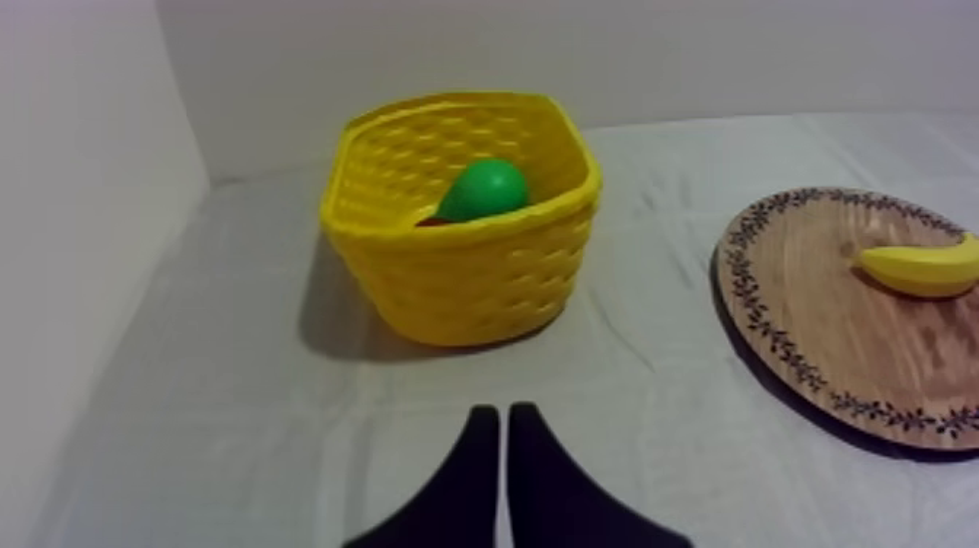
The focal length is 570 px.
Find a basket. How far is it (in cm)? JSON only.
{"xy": [466, 268], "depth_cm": 32.6}
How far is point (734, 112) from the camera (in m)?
0.650
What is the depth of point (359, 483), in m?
0.309
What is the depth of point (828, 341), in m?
0.336
